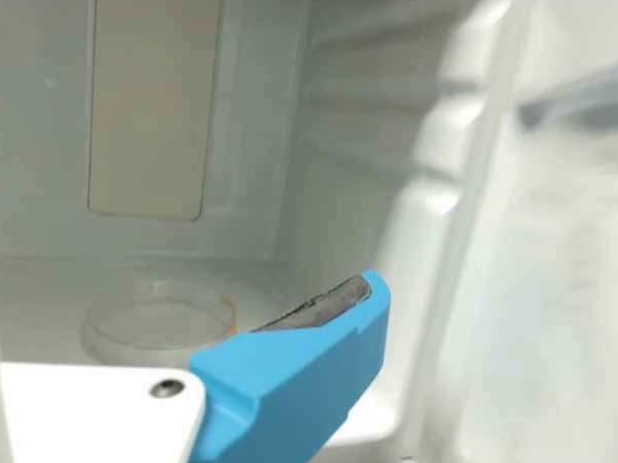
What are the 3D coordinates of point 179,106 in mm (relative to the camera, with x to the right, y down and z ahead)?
(-117, -114, 416)

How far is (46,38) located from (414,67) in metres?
0.295

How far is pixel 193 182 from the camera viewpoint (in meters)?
0.440

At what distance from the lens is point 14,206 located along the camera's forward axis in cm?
39.8

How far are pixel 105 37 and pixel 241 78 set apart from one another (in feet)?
0.383

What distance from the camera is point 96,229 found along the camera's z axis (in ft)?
1.393

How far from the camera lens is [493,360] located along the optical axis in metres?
0.220

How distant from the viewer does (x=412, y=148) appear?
0.275 metres

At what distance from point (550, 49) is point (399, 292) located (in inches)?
5.69

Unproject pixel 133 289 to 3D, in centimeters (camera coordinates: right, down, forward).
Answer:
(-14.7, 4.9, 38.8)

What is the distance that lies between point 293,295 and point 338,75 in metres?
0.196

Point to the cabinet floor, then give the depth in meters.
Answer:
(33, 293), 0.359 meters

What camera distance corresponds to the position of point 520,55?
0.215m

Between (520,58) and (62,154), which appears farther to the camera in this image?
(62,154)

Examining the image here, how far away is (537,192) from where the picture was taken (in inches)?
8.00

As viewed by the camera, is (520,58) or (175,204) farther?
(175,204)

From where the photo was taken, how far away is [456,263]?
238mm
